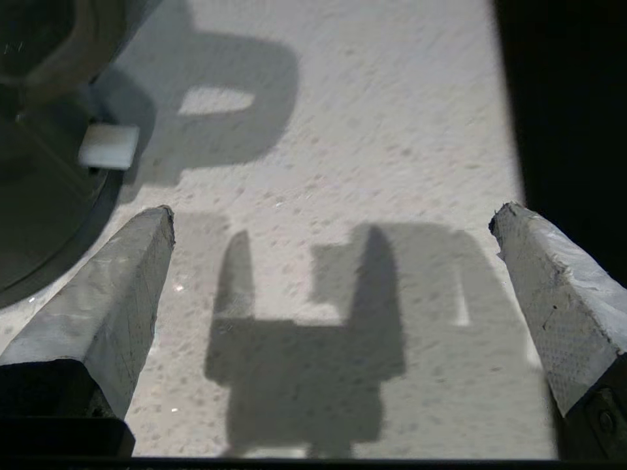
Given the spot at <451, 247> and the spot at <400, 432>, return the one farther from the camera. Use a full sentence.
Of the spot at <451, 247> and the spot at <400, 432>, the one sitting further away is the spot at <451, 247>.

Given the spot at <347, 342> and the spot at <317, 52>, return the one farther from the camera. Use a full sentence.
Of the spot at <347, 342> and the spot at <317, 52>, the one sitting further away is the spot at <317, 52>.

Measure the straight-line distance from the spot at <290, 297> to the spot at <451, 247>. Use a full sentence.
The vector from the spot at <290, 297> to the spot at <451, 247> has a length of 8.6 cm.

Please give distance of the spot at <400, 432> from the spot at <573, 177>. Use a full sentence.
The distance of the spot at <400, 432> from the spot at <573, 177> is about 16.5 cm.

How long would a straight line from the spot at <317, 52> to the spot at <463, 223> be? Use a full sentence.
The distance separating the spot at <317, 52> and the spot at <463, 223> is roughly 13.8 cm.

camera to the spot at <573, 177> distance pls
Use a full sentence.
Seen from the camera, the spot at <573, 177> lies at a depth of 23.5 cm.

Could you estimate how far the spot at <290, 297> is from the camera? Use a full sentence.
The spot at <290, 297> has a depth from the camera of 20.6 cm.

